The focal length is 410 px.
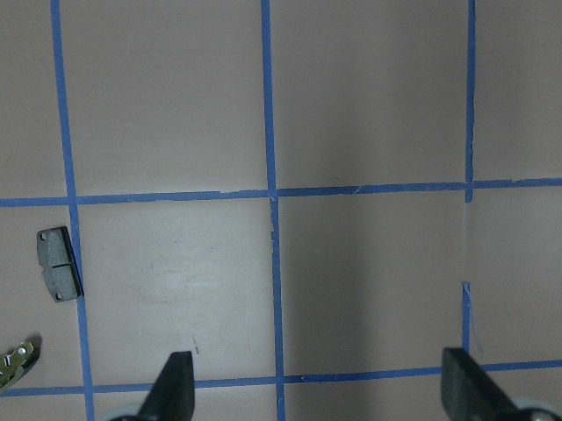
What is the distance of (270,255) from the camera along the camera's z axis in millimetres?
500

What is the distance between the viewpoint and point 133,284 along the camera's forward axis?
497 mm

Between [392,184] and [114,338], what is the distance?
0.391 m

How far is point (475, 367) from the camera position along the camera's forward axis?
0.421 ft

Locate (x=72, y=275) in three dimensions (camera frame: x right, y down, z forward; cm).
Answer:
(-25.4, 7.9, 48.6)

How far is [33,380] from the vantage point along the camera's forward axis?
505mm

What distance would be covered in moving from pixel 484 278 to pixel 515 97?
226 mm

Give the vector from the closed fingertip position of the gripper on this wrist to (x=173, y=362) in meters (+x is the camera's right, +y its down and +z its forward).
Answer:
(-0.049, -0.008, -0.026)

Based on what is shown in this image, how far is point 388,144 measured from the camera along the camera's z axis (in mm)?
491

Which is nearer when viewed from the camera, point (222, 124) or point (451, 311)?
point (222, 124)

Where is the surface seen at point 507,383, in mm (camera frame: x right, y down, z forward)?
(292, 229, 531)

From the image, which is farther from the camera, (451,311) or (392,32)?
(451,311)

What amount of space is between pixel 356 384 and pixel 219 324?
192 mm

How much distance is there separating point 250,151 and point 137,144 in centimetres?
13.3

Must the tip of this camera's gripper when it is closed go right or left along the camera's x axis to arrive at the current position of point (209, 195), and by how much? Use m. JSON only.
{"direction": "left", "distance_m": 0.103}

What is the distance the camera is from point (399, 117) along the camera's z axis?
488 mm

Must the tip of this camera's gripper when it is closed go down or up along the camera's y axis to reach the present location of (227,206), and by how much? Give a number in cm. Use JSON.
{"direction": "up", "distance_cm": 6.2}

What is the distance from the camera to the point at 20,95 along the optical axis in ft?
1.532

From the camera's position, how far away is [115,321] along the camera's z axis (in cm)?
50.1

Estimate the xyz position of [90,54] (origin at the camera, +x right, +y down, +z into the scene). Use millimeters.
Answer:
(-224, -178, 466)

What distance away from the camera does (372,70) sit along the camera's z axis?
18.93 inches

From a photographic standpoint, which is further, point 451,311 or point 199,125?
point 451,311

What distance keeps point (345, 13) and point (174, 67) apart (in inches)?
8.22

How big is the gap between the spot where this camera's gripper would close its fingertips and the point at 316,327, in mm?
364

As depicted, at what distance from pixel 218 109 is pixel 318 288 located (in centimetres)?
25.0
